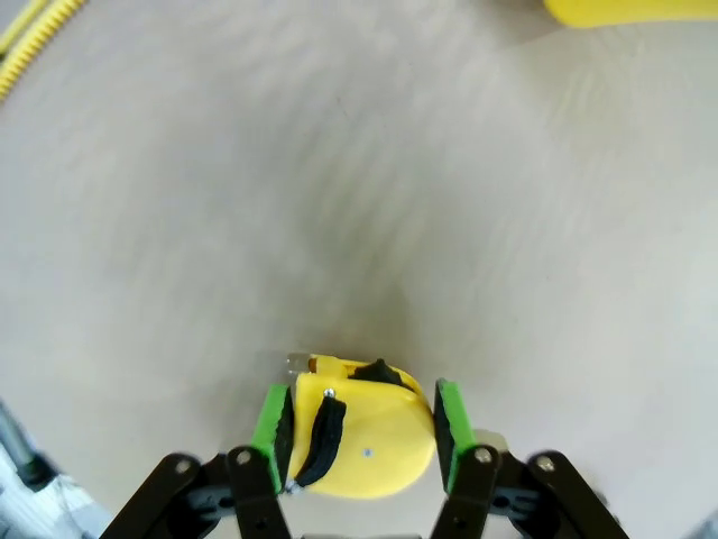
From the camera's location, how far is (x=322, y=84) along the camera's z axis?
0.444 ft

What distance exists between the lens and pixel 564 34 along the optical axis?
130 millimetres

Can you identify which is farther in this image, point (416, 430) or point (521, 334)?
point (521, 334)

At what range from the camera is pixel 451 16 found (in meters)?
0.128

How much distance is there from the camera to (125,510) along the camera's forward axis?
0.245 feet

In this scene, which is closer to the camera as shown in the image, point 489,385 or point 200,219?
point 200,219

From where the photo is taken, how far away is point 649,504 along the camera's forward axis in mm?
227

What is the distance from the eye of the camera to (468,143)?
5.68 inches

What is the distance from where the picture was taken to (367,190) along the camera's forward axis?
5.83 inches

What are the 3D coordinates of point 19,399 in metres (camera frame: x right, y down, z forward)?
(-0.197, 0.069, 0.170)

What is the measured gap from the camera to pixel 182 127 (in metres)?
0.137

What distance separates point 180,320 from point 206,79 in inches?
3.85

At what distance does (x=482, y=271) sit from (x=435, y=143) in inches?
2.14

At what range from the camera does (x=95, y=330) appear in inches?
6.30

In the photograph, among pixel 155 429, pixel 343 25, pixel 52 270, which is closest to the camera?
pixel 343 25

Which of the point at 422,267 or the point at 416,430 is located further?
the point at 422,267

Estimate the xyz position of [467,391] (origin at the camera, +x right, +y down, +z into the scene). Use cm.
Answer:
(5.0, 5.1, 17.8)

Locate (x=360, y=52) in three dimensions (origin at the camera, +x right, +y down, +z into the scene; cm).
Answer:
(0.1, -8.2, 13.2)

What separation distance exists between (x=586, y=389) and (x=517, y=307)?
0.068 metres

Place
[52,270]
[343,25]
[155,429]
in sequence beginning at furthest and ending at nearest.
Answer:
[155,429] → [52,270] → [343,25]

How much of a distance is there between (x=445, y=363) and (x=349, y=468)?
6.3 centimetres

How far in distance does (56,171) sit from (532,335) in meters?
0.222

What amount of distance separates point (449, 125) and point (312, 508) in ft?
0.650
